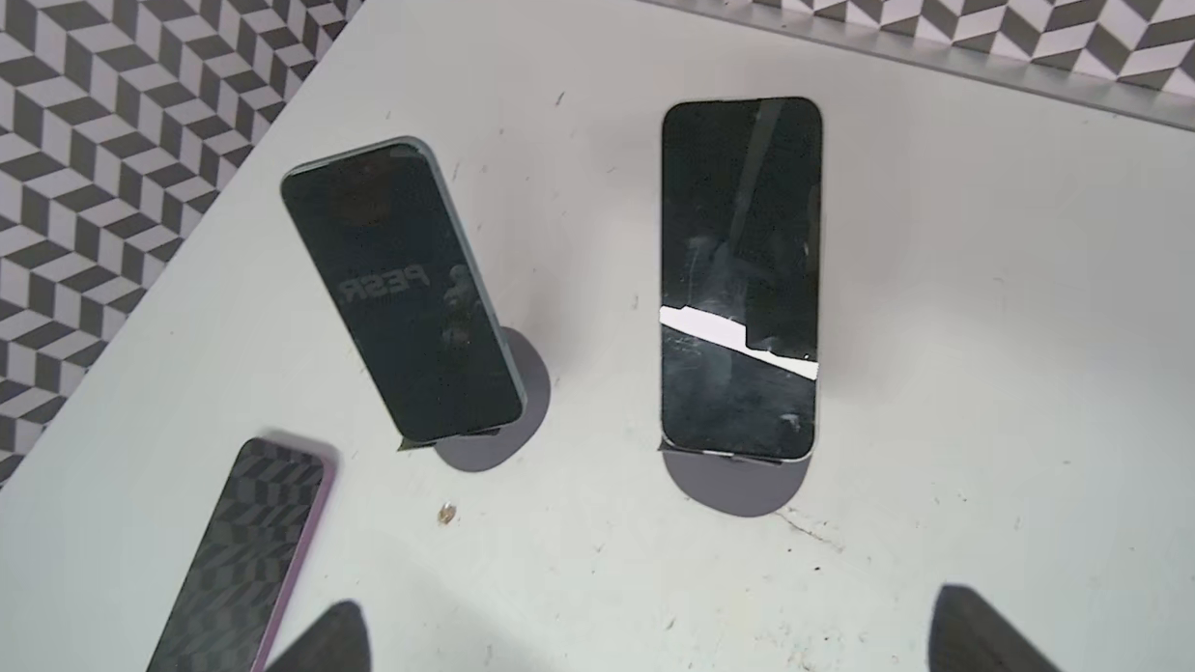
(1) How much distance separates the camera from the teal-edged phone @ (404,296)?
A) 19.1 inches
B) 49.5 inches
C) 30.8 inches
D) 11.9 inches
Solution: D
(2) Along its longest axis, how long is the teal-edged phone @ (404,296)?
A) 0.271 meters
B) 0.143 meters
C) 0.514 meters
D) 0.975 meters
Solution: B
